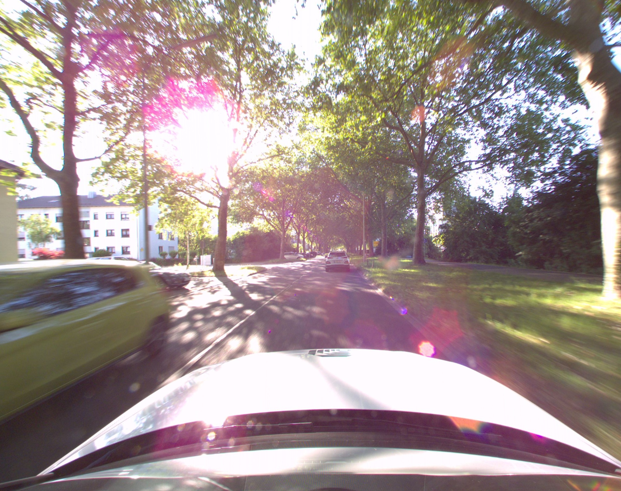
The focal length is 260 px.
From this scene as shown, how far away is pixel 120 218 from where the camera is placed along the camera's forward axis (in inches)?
1817

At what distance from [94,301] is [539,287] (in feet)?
31.5

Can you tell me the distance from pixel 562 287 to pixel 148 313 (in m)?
9.22

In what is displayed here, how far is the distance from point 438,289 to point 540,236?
11.6 metres

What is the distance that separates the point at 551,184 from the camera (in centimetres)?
1227

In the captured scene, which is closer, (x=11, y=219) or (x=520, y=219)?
(x=520, y=219)

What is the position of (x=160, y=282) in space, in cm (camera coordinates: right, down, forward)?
(-245, 60, 450)

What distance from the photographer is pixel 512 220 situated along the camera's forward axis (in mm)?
15846

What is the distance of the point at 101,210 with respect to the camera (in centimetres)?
4626

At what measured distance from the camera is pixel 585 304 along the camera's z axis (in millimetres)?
4846

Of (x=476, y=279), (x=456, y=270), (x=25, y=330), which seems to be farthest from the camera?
(x=456, y=270)

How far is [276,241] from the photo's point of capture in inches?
2343

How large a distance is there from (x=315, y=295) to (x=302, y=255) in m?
39.7

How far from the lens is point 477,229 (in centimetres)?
2290

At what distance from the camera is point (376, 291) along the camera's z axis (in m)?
9.63

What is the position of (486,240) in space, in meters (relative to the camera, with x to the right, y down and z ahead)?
(15.48, -0.43, 22.22)

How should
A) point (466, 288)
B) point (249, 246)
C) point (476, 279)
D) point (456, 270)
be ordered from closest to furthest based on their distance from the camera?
point (466, 288) → point (476, 279) → point (456, 270) → point (249, 246)

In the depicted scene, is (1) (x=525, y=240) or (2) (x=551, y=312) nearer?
(2) (x=551, y=312)

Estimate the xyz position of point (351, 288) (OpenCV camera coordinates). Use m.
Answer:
(1.67, 1.70, 10.53)

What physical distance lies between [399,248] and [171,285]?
47.2 m

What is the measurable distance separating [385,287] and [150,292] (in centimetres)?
735

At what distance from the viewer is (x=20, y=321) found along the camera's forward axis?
2489mm

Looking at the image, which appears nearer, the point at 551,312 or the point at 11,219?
the point at 551,312
